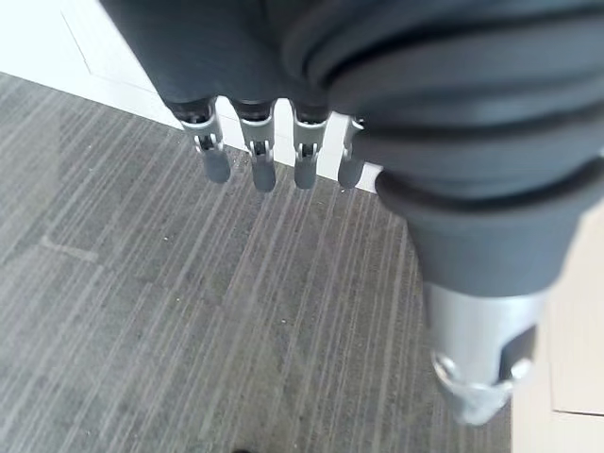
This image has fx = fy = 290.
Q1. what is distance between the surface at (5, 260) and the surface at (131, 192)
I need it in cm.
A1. Roughly 27.8 centimetres.

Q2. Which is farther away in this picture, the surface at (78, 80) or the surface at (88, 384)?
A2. The surface at (78, 80).

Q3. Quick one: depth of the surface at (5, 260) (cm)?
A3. Roughly 60.0 centimetres.

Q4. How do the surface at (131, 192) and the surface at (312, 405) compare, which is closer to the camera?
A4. The surface at (312, 405).

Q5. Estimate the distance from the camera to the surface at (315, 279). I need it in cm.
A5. Roughly 66.4 centimetres.

